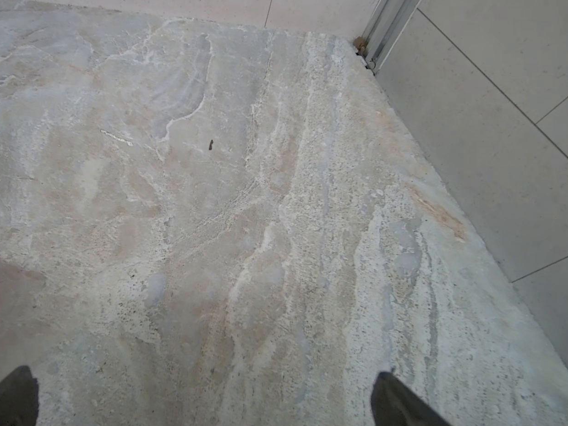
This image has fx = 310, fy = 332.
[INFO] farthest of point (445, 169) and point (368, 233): point (445, 169)
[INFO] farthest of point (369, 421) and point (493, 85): point (493, 85)
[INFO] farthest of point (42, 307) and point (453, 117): point (453, 117)
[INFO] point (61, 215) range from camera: 6.5 inches
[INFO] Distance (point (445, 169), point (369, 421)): 10.6 inches
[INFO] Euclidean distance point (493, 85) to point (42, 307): 15.5 inches
